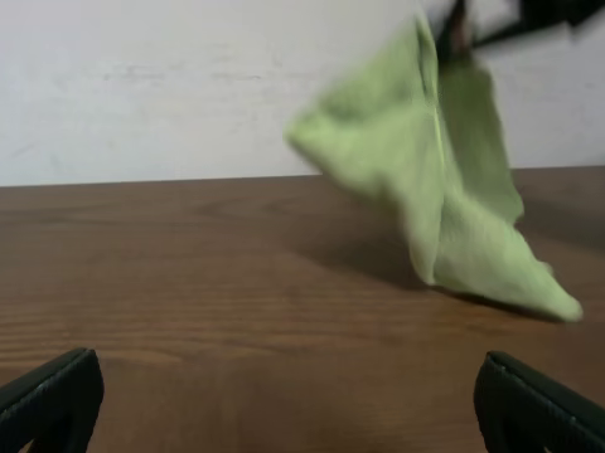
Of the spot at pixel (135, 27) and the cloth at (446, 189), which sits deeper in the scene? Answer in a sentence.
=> The spot at pixel (135, 27) is farther.
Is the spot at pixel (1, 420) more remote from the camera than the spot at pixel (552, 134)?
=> no
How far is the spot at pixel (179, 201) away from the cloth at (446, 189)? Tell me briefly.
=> approx 14 inches
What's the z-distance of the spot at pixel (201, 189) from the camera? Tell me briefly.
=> 23 inches.
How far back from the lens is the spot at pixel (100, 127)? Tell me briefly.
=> Approximately 22 inches.
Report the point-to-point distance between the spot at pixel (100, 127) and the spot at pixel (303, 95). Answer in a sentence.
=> I get 12 inches.
